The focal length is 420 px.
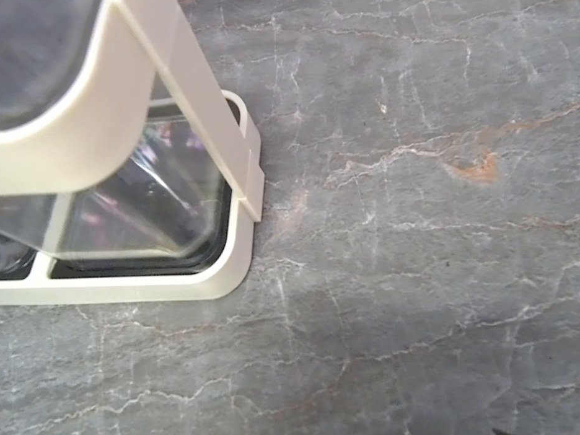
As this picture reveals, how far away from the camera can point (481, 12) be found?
0.644 ft

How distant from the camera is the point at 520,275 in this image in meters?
0.144

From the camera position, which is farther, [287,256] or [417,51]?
[417,51]

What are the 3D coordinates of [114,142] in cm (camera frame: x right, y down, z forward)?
(-3.6, -1.4, 8.8)

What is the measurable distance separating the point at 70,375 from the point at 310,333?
0.096 m

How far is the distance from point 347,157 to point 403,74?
4.6 cm

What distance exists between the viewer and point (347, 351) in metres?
0.145

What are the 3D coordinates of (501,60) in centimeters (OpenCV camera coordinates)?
(9.3, -6.3, 18.3)

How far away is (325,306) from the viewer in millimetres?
154

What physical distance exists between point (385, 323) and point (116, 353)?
0.105m

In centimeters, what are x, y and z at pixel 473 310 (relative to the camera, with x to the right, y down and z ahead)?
(6.5, 3.1, 14.2)

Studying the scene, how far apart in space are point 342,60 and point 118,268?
0.434ft

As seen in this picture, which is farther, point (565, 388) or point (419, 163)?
point (419, 163)

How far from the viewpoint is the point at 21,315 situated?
180 millimetres

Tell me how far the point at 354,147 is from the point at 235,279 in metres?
0.073

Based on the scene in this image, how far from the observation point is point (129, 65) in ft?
0.301

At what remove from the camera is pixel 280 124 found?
0.193 metres

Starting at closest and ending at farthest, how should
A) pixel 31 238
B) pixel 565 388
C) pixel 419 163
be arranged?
pixel 565 388
pixel 31 238
pixel 419 163

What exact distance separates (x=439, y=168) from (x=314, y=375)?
0.090 metres

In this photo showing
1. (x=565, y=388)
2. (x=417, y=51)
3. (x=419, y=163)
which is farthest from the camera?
(x=417, y=51)

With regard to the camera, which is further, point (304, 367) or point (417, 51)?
point (417, 51)

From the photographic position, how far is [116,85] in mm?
87

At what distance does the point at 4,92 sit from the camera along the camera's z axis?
83 mm
